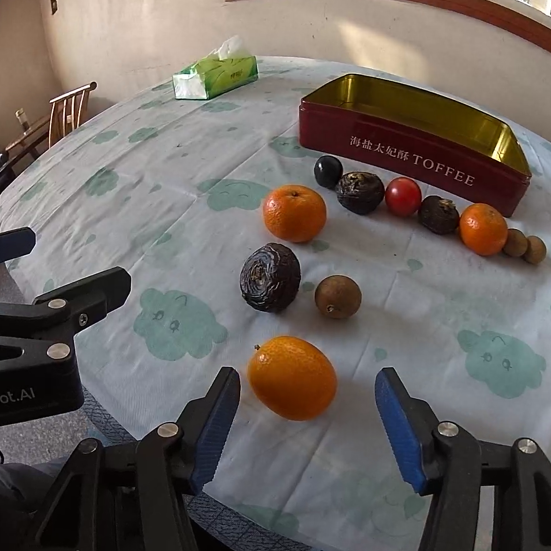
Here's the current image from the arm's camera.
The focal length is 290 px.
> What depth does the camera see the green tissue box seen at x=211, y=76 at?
Approximately 34.8 centimeters
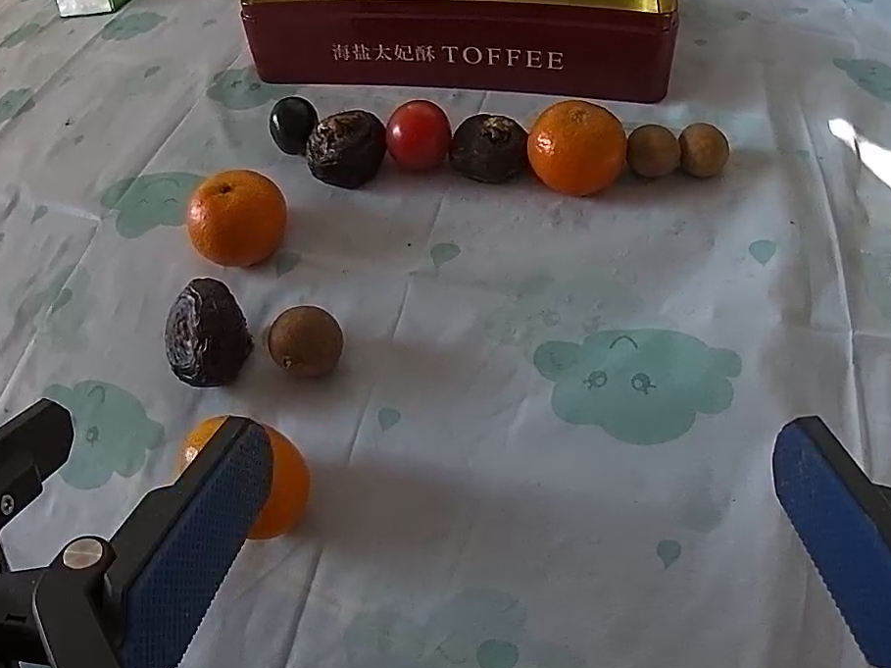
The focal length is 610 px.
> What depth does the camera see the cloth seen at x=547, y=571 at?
Approximately 15.7 centimeters
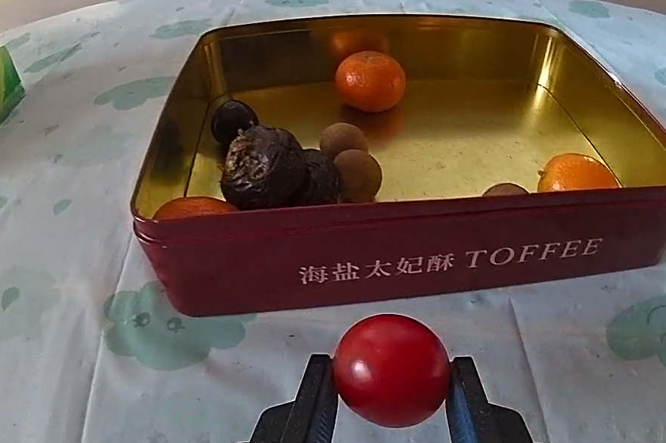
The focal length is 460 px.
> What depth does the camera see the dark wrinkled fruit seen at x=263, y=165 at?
Approximately 16.7 centimeters
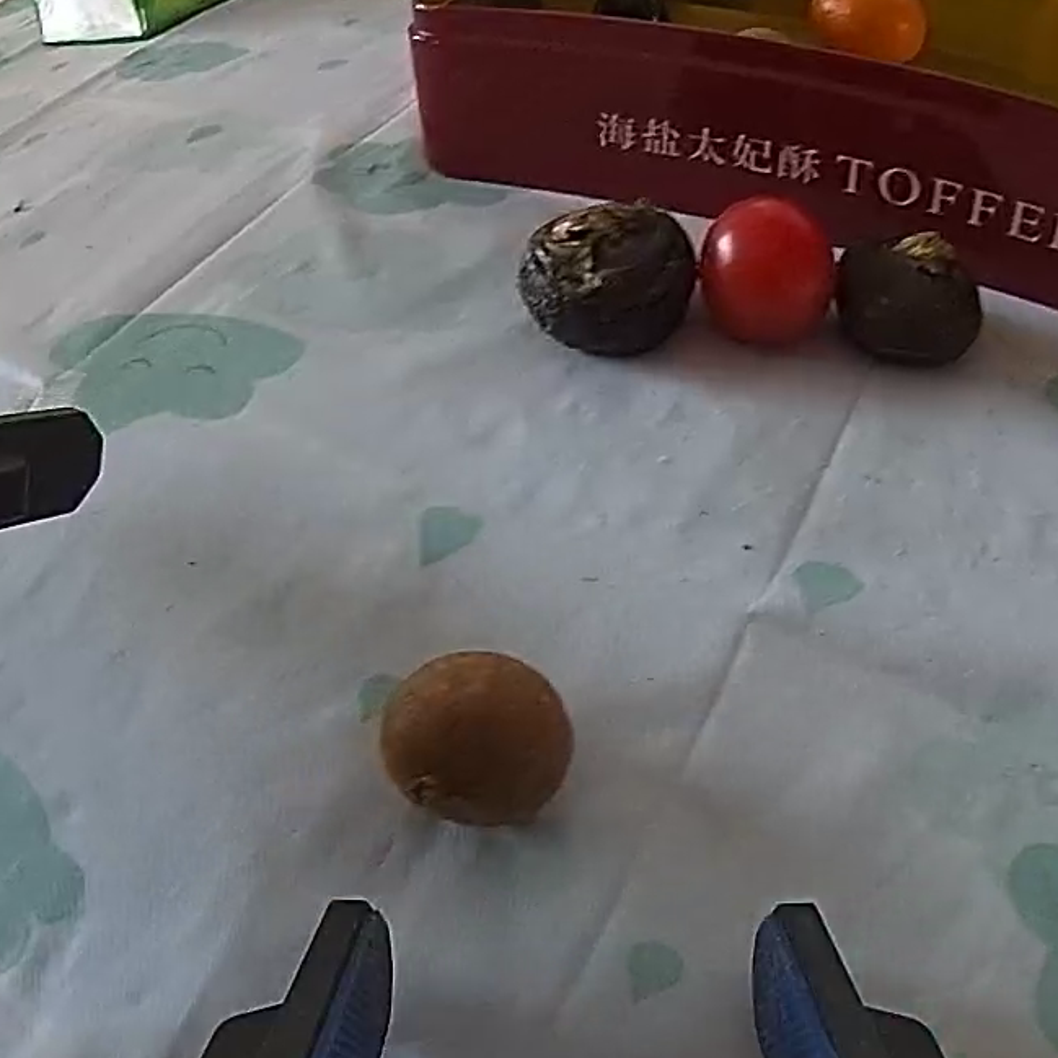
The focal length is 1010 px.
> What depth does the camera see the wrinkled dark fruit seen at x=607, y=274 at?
Approximately 18.9 centimeters
